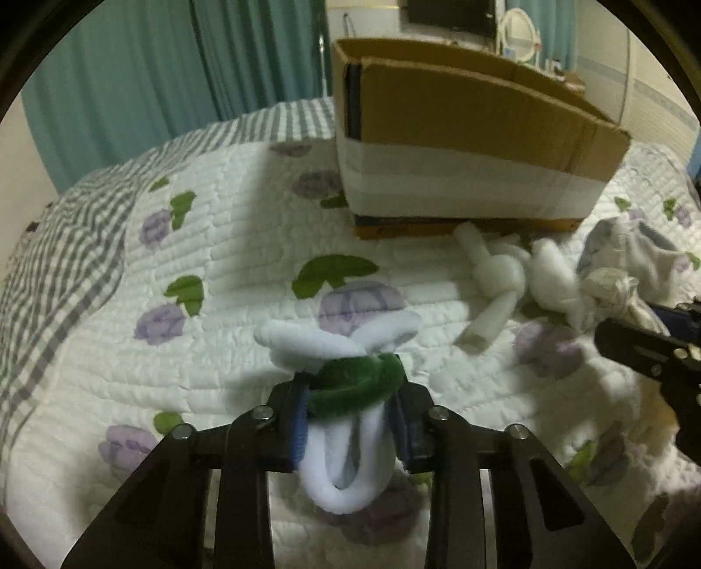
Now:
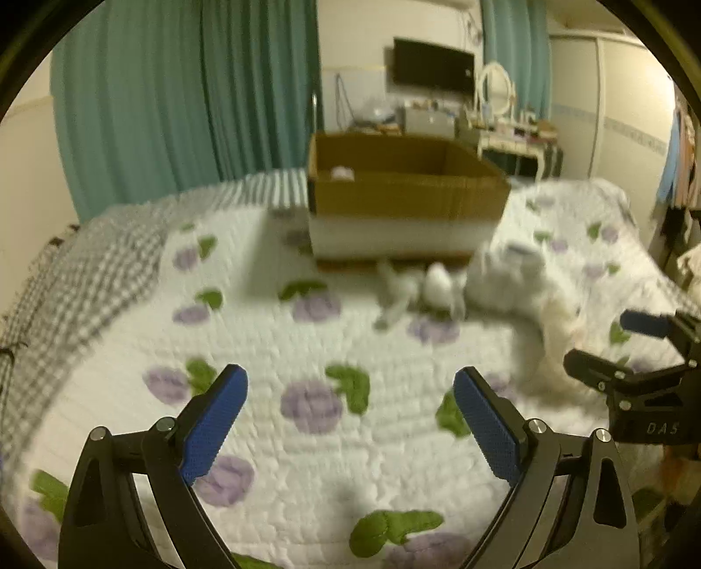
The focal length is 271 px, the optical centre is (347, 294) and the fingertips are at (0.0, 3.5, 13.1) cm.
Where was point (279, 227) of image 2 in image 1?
[287, 168]
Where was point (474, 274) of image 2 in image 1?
[599, 261]
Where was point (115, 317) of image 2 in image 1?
[63, 339]
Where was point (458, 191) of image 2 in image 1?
[583, 129]
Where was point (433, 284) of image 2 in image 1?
[549, 273]
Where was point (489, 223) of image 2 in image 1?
[600, 180]
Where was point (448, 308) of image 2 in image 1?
[570, 315]
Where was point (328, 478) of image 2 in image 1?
out of view
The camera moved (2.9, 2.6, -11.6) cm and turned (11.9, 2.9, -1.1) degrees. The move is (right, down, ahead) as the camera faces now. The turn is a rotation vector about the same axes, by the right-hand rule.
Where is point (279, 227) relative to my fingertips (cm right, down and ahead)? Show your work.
Match in image 1: (287, 168)
Lens distortion: small
Corrected for the turn = (287, 168) rotated by (-11.9, -2.9, 1.1) degrees = (279, 229)
Shift in y = 229 − 227 = 2 px, too small to triangulate
Depth by eye ≈ 35.0 cm
Right of the camera ≈ -9.2 cm
Down from the camera ≈ -9.1 cm
From the fingertips = (right, down, depth) − fingertips = (-9.2, -9.1, 35.0) − (0.0, 3.5, 13.1) = (-9.2, -12.6, 21.9) cm
Would closing now pinch that exact spot? no
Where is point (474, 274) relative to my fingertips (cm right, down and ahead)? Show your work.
Match in image 1: (599, 261)
Lens distortion: too large to triangulate
Depth by eye ≈ 22.2 cm
Right of the camera ≈ 11.3 cm
Down from the camera ≈ -1.8 cm
From the fingertips = (right, down, depth) − fingertips = (11.3, -1.8, 22.2) − (0.0, 3.5, 13.1) = (11.3, -5.3, 9.1) cm
Would closing now pinch that exact spot? no
